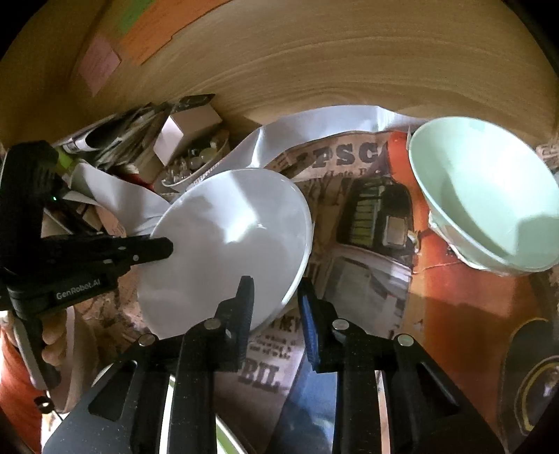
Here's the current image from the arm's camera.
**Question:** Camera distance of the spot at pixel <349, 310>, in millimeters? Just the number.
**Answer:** 127

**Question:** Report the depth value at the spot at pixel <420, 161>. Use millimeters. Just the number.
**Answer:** 118

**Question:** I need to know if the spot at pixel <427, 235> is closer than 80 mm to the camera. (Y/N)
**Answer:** N.

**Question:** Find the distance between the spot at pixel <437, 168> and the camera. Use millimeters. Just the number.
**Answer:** 129

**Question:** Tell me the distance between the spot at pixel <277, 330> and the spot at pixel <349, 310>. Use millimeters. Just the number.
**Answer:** 50

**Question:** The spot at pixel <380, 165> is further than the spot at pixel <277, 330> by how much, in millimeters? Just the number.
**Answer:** 51

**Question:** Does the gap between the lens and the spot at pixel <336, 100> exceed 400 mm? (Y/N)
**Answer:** N.

